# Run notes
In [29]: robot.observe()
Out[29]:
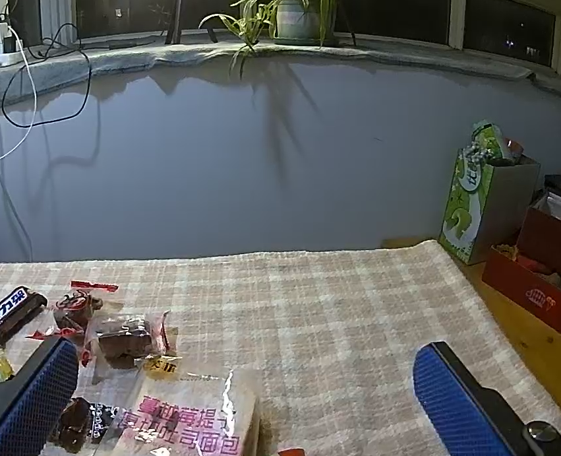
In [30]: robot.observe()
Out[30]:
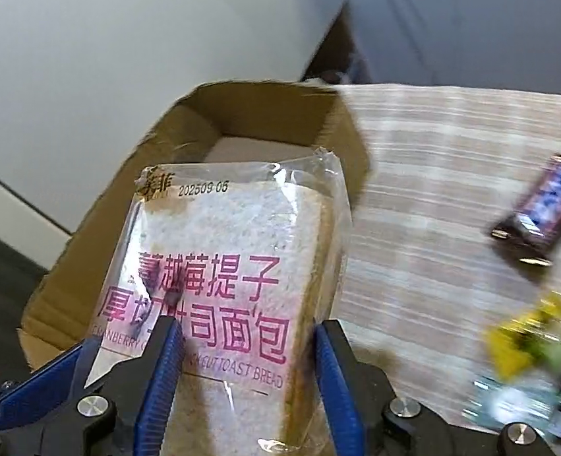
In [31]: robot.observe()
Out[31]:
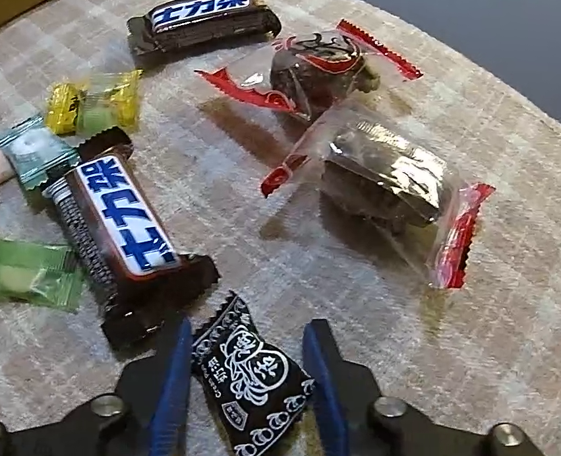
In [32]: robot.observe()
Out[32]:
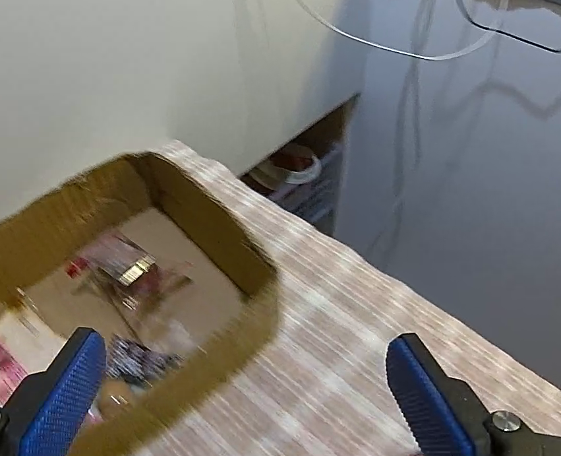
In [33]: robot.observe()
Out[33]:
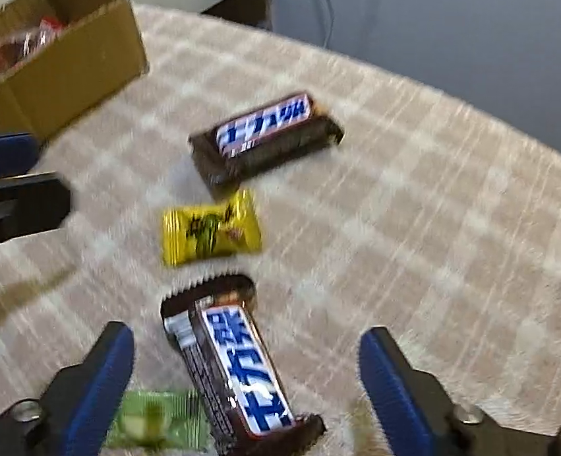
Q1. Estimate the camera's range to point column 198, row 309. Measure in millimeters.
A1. 155

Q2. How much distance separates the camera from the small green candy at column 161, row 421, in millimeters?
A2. 139

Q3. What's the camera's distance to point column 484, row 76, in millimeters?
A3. 589

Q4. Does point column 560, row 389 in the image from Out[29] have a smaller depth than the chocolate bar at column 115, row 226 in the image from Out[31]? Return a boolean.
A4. false

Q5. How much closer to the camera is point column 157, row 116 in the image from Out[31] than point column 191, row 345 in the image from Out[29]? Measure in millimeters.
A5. 158

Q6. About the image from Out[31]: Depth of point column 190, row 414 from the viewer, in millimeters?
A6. 113

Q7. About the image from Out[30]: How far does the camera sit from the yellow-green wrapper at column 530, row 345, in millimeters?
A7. 169

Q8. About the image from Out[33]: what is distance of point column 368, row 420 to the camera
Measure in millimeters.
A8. 142

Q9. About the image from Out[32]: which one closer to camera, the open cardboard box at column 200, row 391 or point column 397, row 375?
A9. point column 397, row 375

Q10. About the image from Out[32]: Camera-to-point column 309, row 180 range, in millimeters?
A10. 726

